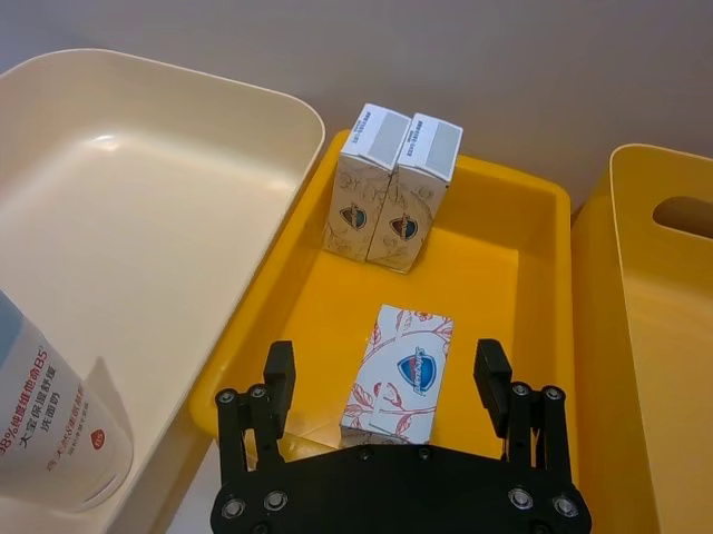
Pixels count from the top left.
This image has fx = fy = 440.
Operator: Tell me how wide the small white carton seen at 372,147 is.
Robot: 34 millimetres
